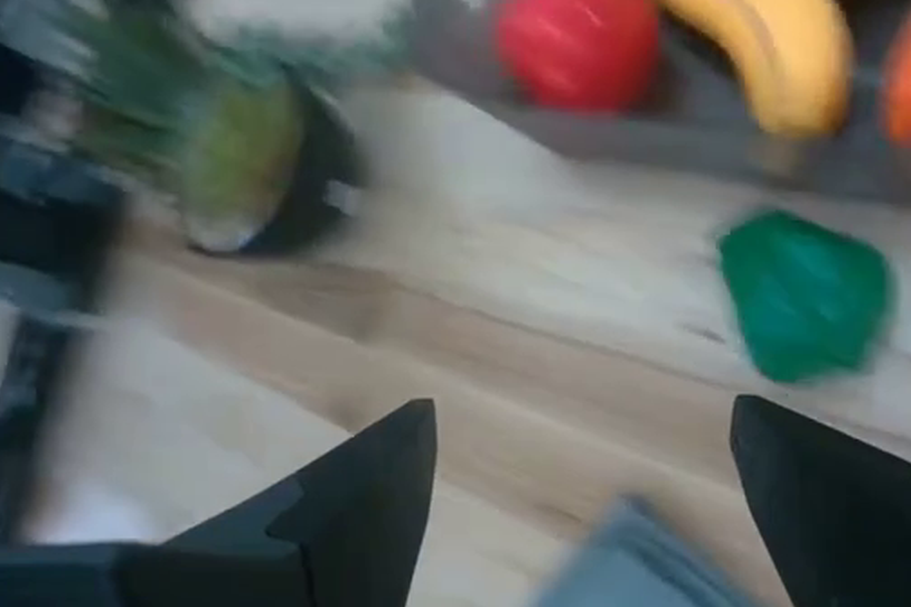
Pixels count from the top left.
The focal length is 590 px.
- Sorting by position in the frame with the lowest in the image listed first, which of the dark green toy pepper located at column 807, row 275 or the yellow banana comes first?
- the dark green toy pepper
- After exchanging the two side halves of this picture, would the right half contain the yellow banana?
- no
- To drag a selection box from the center of the dark green toy pepper located at column 807, row 275 to the center of the yellow banana in top-origin pixel coordinates, would the y displacement be positive or negative?
- negative
